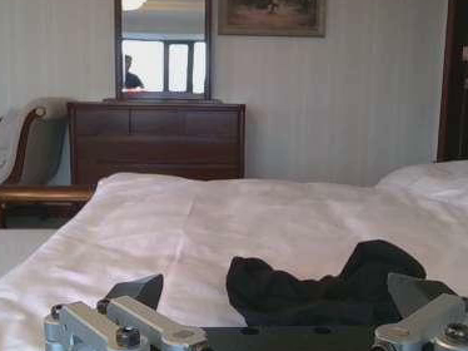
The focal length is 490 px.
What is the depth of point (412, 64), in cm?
380.8
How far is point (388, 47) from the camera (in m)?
3.776
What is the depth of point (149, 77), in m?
3.643
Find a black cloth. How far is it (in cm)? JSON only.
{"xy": [268, 296], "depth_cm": 64.6}
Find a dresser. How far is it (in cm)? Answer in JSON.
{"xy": [193, 139], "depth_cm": 328.0}
